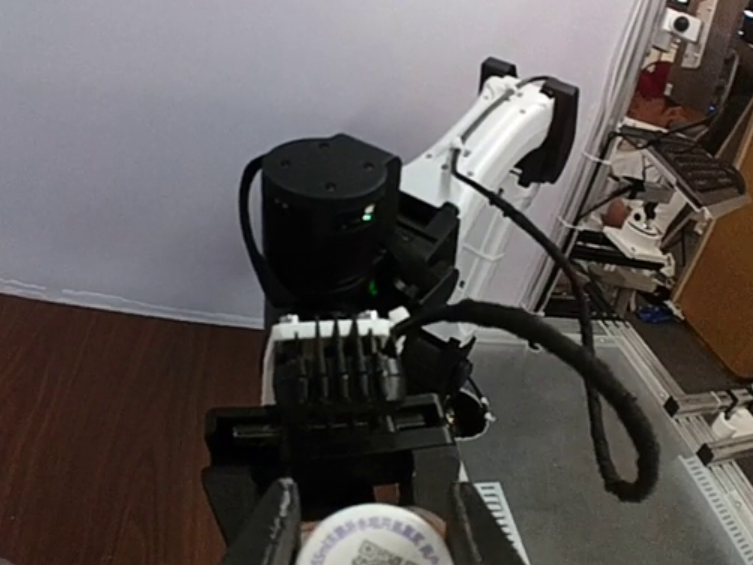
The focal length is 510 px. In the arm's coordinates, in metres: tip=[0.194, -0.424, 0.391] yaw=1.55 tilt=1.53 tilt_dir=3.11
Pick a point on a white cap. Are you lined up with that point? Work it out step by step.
White cap: at (372, 555)
Going straight down, the gripper lands: below the picture
Gap right in the picture ≈ -0.002 m
Gap up in the picture ≈ -0.015 m (measured parallel to the ground, though from here the point appears above the landing spot)
Picture right, in the arm's axes = (cos(yaw), sin(yaw)) = (cos(1.55), sin(1.55)) = (0.021, 1.000)
Picture up, in the arm's axes = (-sin(yaw), cos(yaw)) = (-1.000, 0.021)
Move = gap right × picture right + gap up × picture up = -0.002 × (0.021, 1.000) + (-0.015) × (-1.000, 0.021) = (0.015, -0.002) m
Goal = tip + move = (0.194, -0.424) + (0.015, -0.002) = (0.209, -0.426) m
Length of the move = √(0.015² + (-0.002)²) = 0.015 m
Lined up (within 0.02 m)? 0.015 < 0.02, so yes
